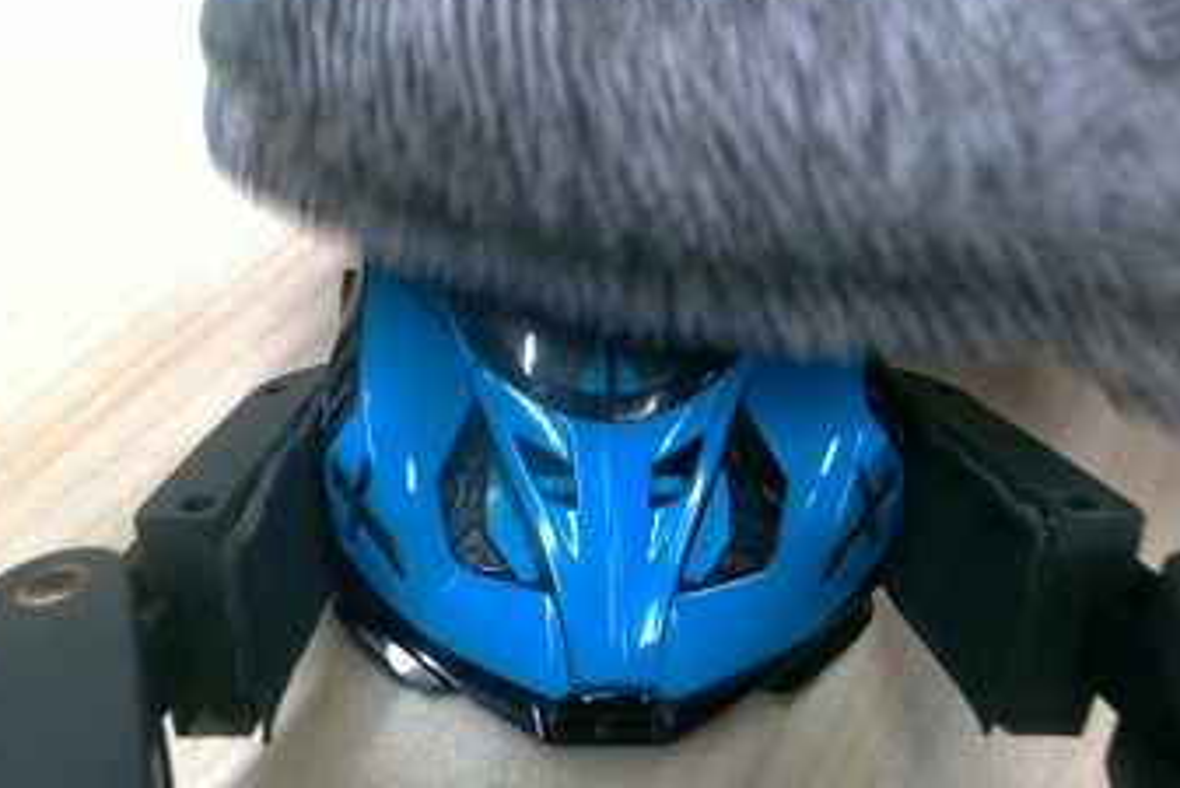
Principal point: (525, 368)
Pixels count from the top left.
**What are the coordinates, in cm, of the blue toy car in a camera-centered frame with axes x right, y down, z forward?**
[0.9, 1.3, 7.5]

